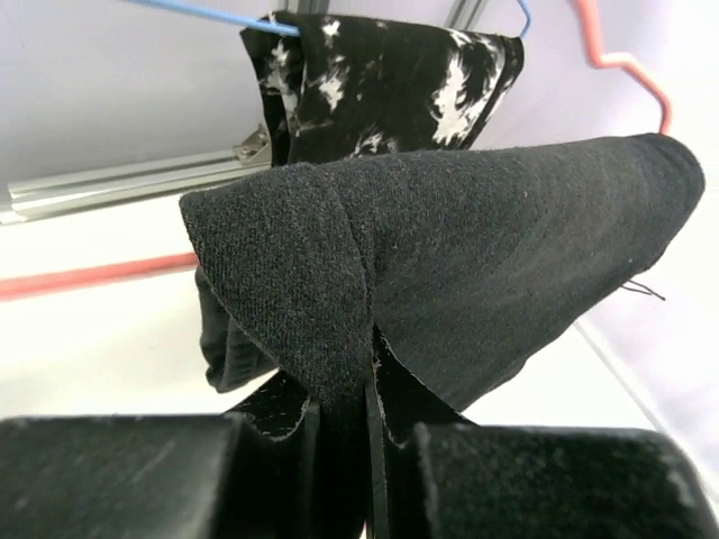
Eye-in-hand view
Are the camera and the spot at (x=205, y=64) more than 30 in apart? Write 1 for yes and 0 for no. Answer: 0
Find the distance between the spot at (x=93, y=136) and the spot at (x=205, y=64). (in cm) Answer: Around 15.0 cm.
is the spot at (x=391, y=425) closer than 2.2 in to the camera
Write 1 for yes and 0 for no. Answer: 0
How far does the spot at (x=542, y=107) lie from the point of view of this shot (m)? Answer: Around 0.589 m.
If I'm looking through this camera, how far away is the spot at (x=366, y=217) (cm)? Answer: Around 10.6 cm.
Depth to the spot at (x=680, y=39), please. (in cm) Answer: Around 44.6 cm.
